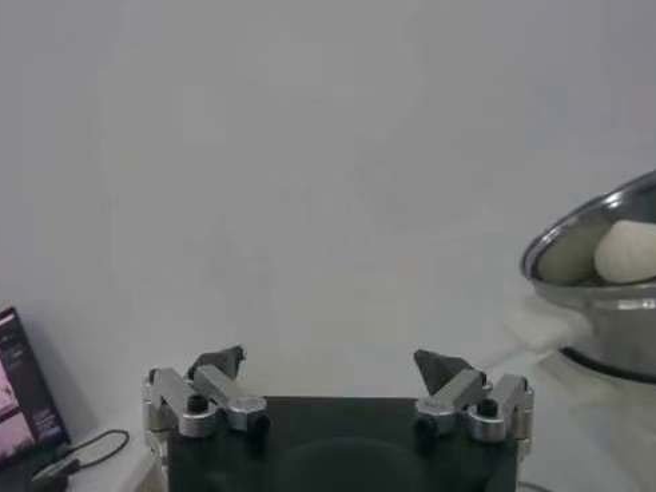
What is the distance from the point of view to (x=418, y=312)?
2.321ft

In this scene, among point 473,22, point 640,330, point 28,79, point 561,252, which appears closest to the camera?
point 640,330

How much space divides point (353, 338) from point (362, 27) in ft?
1.58

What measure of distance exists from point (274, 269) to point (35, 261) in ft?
1.41

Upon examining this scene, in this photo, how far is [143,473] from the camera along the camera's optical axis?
1.625 feet

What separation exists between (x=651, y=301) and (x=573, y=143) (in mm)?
438

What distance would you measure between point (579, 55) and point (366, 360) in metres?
0.55

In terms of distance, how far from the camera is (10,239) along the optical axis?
2.456 feet

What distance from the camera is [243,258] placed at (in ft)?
2.36

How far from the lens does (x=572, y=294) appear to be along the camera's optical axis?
0.34 m

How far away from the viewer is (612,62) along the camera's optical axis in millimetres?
627

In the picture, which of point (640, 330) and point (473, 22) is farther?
point (473, 22)

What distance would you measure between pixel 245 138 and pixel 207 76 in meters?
0.11

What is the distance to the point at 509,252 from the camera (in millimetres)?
683

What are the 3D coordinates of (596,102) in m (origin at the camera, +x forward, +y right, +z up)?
(0.637, 0.384, 0.205)

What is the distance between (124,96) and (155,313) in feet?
1.19

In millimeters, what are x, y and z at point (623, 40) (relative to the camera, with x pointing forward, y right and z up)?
(621, 411, 285)

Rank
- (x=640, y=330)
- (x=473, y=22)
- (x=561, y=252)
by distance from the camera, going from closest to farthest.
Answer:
1. (x=640, y=330)
2. (x=561, y=252)
3. (x=473, y=22)

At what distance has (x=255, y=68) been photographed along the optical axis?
676 mm

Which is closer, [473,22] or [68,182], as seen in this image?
[473,22]

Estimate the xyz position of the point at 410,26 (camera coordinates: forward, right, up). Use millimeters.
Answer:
(647, 121, 321)

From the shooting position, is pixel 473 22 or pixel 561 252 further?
pixel 473 22

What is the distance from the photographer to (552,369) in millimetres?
405
